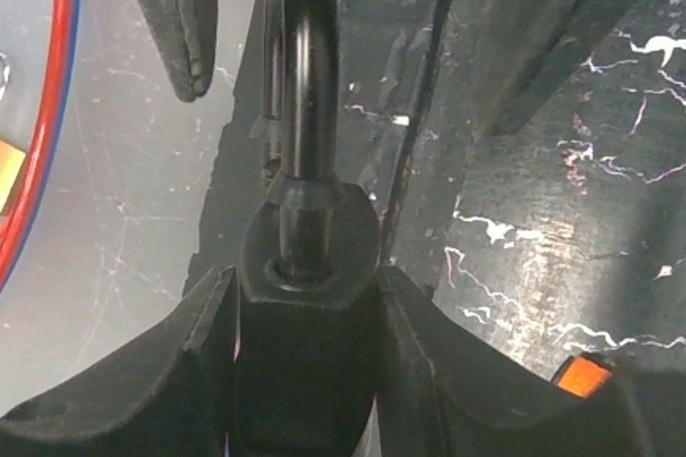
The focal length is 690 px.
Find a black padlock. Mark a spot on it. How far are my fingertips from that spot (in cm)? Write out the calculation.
Where the fingertips would meet: at (307, 280), depth ≈ 14.9 cm
Black padlock: at (305, 328), depth ≈ 10.9 cm
Ahead = object depth - fingertip depth = 10.9 - 14.9 = -4.0 cm
Right of the fingertips ≈ 0.0 cm
Down from the fingertips ≈ 0.3 cm
Distance = √(ahead² + right² + down²) = √((-4.0)² + 0.0² + 0.3²) = 4.0 cm
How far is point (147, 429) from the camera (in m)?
0.070
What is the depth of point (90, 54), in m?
0.495
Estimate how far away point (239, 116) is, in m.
0.414
